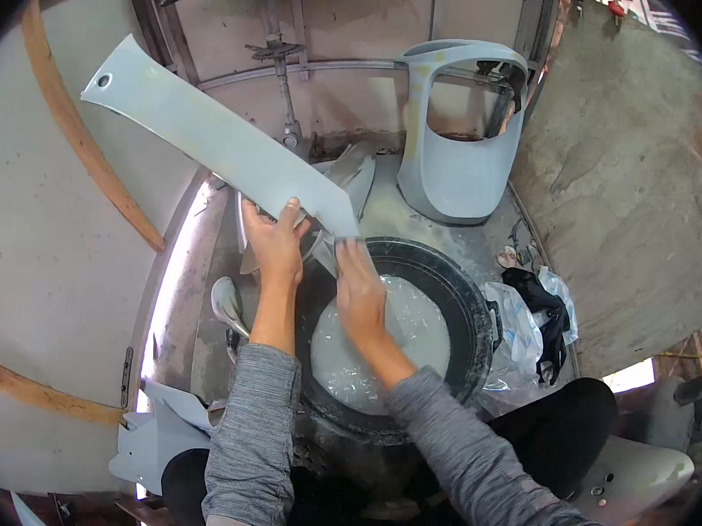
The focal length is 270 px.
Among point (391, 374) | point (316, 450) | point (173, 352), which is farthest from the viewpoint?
point (173, 352)

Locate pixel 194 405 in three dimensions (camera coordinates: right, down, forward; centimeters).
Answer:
(-42.9, 38.9, 57.3)

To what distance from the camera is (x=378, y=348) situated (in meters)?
0.351

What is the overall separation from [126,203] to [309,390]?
77.7cm

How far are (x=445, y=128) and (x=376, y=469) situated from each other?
4.575 feet

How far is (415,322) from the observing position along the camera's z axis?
66.9 cm

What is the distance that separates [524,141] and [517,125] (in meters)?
0.293

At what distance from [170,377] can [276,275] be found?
68.5 centimetres

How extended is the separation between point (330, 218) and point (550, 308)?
0.683 meters

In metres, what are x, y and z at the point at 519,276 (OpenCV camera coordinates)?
(0.543, 0.041, 0.750)

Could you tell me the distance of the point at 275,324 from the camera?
0.295 metres

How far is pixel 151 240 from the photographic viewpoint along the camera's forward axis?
0.736 metres

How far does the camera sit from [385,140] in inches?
44.47

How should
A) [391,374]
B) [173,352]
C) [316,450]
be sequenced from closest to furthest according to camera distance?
[391,374] → [316,450] → [173,352]

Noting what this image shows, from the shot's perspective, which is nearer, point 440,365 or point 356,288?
point 356,288

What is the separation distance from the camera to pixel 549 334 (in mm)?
618

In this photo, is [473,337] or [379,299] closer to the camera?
[379,299]

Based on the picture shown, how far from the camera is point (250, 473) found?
0.657 feet

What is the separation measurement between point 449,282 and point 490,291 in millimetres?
239

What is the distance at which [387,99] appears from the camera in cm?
97.9

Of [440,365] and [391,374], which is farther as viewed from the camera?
[440,365]

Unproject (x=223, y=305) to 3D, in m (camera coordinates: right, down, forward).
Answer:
(-0.369, 0.121, 0.715)

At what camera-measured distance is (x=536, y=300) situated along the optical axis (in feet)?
2.157
